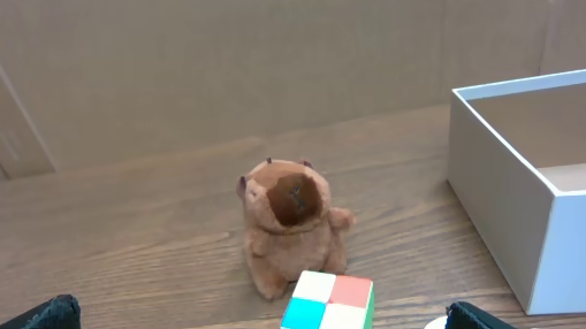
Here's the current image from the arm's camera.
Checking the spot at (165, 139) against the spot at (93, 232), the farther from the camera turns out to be the spot at (165, 139).
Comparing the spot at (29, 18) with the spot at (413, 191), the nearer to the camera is the spot at (413, 191).
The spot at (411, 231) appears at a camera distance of 35.9 cm.
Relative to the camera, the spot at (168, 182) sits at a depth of 52.9 cm.
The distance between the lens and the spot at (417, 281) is 30.6 cm.
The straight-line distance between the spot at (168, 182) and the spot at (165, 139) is 11.1 cm.
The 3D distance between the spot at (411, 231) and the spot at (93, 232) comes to 37.0 cm.
